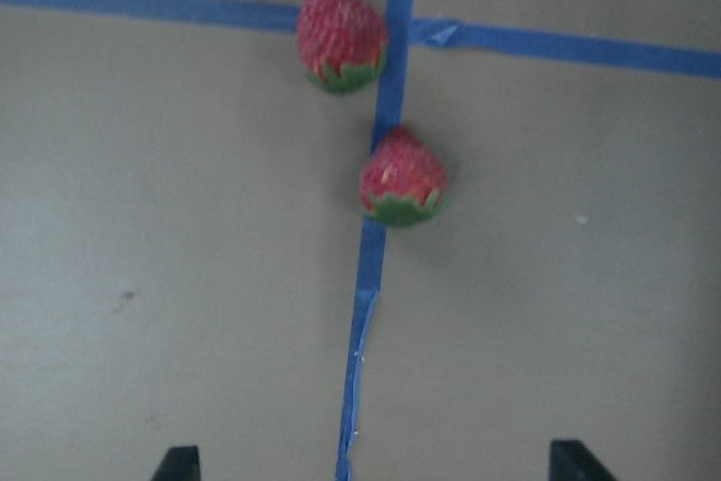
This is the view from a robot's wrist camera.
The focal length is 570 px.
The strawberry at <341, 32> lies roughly 13.0 cm from the fingertips.
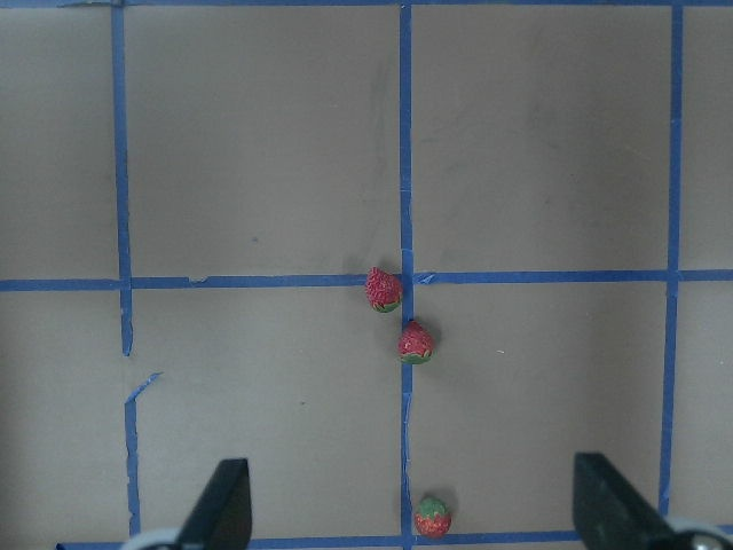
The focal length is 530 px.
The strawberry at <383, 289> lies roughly 27.7 cm from the fingertips.
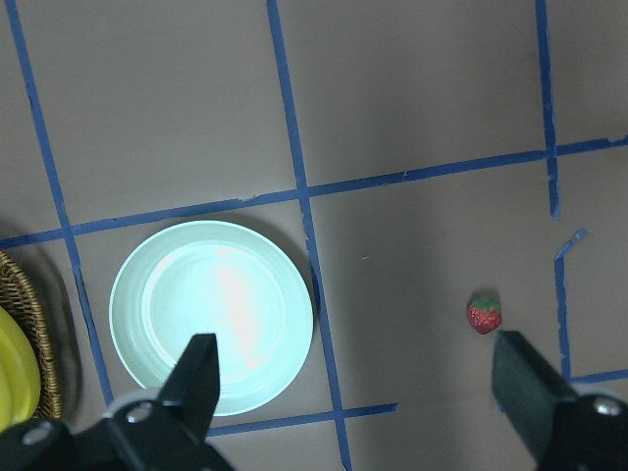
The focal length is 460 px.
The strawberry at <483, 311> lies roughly 31.4 cm from the fingertips.
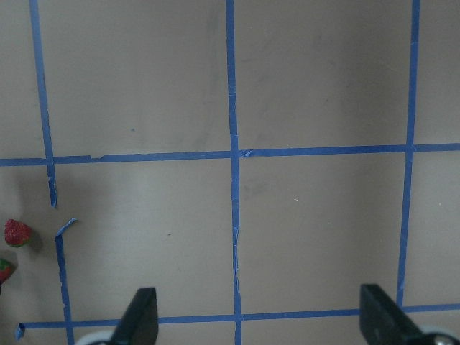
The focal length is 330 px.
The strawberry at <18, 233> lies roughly 38.9 cm from the fingertips.
